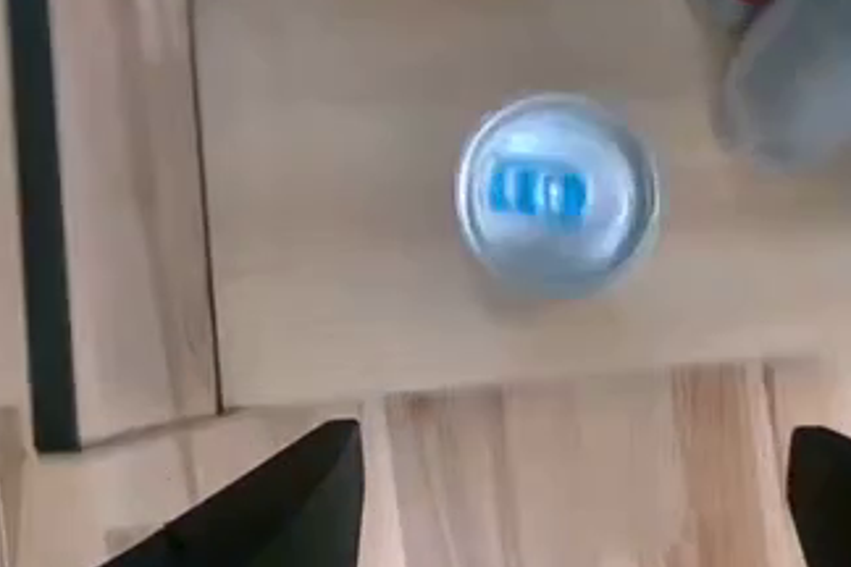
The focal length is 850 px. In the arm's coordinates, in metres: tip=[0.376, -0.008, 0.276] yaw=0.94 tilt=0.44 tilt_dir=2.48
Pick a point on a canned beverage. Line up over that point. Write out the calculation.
Canned beverage: pixel (558, 182)
Where the gripper would land: (533, 400)
Offset right in the picture ≈ 0.002 m
Offset up in the picture ≈ 0.061 m
Picture right, in the arm's axes = (cos(yaw), sin(yaw)) = (cos(0.94), sin(0.94)) = (0.590, 0.808)
Picture up, in the arm's axes = (-sin(yaw), cos(yaw)) = (-0.808, 0.590)
Move = offset right · picture right + offset up · picture up = 0.002 · (0.590, 0.808) + 0.061 · (-0.808, 0.590) = (-0.048, 0.038) m
Target = tip + move = (0.376, -0.008) + (-0.048, 0.038) = (0.328, 0.030) m
Length of the move = √((-0.048)² + 0.038²) = 0.061 m
Lined up to begin with (within 0.02 m)? 0.061 ≥ 0.02, so no
